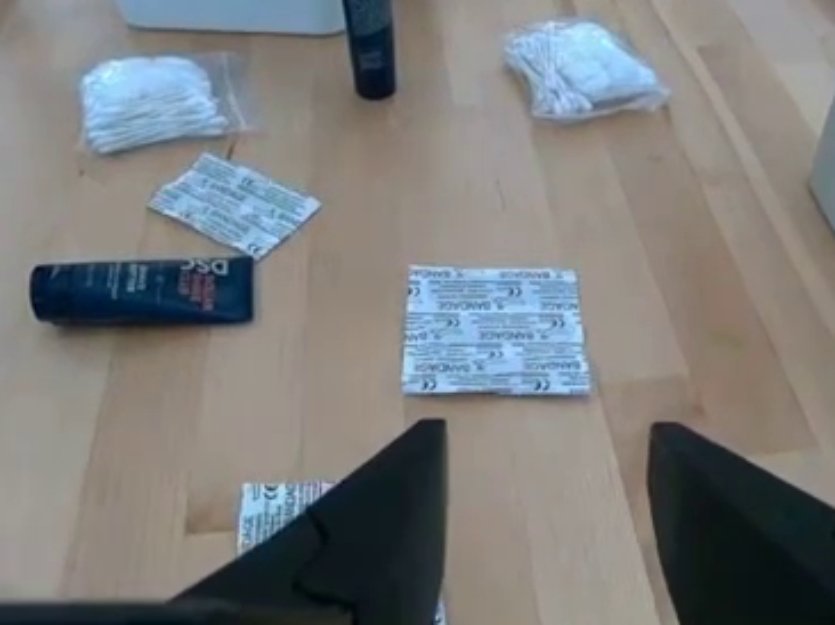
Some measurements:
how far is the small dark tube near (167,290) in front of gripper along the direction its pointing
Tell me briefly.
Answer:
0.26 meters.
Sideways, where's the small dark tube near (167,290) compared to the fingertips? Tell me briefly.
Answer:
Something like 0.17 meters to the left.
